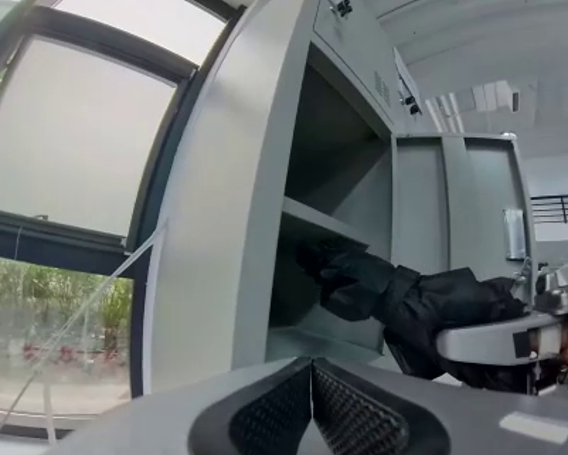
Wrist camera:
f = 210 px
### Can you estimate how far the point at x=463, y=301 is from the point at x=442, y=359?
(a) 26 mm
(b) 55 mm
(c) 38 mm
(b) 55 mm

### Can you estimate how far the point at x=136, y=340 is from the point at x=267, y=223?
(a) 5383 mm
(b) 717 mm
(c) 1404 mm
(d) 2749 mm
(b) 717 mm

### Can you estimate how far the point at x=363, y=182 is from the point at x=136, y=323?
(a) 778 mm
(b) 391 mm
(a) 778 mm

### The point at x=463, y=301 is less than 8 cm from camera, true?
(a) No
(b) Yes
(a) No

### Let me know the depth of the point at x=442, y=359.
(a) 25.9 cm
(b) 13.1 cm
(b) 13.1 cm

